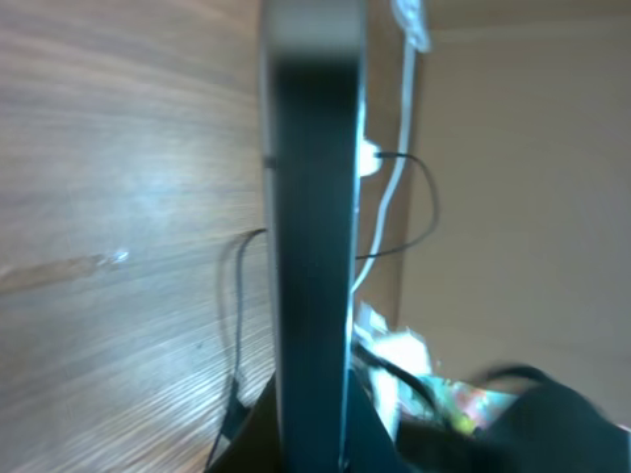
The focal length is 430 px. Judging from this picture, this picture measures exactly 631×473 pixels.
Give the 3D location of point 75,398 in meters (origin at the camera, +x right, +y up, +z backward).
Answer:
(-0.178, -0.120, -0.314)

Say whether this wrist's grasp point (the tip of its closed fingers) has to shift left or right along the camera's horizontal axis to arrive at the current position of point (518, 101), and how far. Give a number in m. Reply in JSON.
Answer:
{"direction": "right", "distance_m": 0.407}

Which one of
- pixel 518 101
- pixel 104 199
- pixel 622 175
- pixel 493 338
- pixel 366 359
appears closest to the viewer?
pixel 366 359

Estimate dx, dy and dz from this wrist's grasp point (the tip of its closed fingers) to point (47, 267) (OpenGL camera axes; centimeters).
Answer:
(-17.8, 1.3, -18.8)

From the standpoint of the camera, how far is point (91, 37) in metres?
0.288

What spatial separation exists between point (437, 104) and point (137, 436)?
32.74 inches

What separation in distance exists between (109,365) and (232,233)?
17.0cm

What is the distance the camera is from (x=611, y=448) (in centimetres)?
20.0

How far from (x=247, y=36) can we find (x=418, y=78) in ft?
1.896

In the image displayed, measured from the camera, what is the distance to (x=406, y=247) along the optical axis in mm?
998

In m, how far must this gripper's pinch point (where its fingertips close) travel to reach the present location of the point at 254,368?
0.448

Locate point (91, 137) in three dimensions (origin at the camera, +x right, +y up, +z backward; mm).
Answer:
(-157, 70, -298)

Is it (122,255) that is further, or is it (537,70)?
(537,70)

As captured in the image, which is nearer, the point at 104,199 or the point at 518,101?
the point at 104,199

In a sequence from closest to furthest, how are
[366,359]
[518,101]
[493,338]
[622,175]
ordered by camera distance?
[366,359], [622,175], [518,101], [493,338]

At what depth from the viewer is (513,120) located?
0.854 m

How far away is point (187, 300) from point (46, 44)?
9.13 inches

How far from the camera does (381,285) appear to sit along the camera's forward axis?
89.6 cm

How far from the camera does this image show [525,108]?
0.842 meters

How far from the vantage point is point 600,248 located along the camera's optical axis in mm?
813

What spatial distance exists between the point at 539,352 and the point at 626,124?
18.81 inches

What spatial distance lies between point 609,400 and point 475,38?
30.73 inches

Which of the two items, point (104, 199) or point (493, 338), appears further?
point (493, 338)

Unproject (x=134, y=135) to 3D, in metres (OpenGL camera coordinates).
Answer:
(-0.139, 0.077, -0.328)

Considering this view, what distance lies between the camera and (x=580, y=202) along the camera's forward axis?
817 mm

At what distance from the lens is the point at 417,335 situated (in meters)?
1.015

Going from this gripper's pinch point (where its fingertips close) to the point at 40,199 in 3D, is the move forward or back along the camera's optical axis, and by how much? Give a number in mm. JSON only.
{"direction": "forward", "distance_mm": 179}
